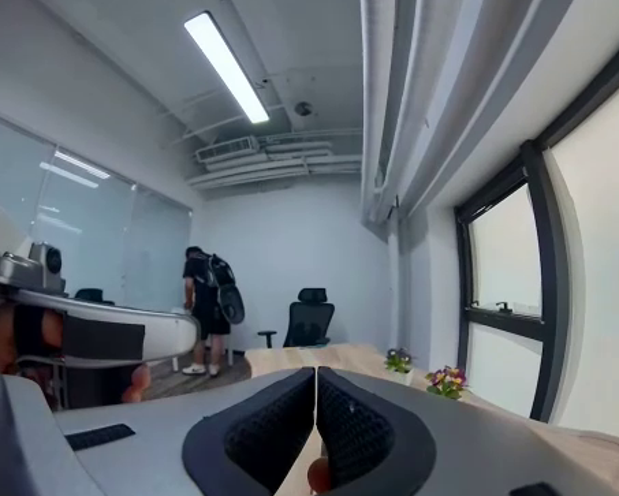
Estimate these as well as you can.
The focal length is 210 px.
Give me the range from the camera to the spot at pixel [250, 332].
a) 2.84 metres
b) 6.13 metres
a) 2.84 metres
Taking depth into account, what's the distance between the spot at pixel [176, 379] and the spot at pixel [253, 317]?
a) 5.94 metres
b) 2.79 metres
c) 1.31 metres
c) 1.31 metres
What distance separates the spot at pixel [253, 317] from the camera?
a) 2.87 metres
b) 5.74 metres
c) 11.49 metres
a) 2.87 metres
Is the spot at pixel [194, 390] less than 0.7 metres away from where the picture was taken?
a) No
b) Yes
a) No
